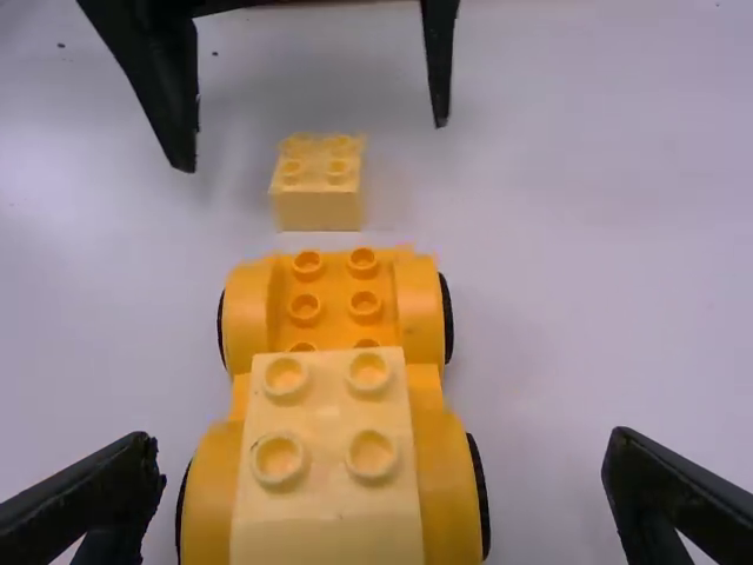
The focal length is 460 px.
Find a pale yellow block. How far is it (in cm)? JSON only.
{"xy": [327, 497], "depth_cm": 7.8}
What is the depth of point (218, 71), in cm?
26.9
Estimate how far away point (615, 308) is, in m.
0.152
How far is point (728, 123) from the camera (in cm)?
22.1
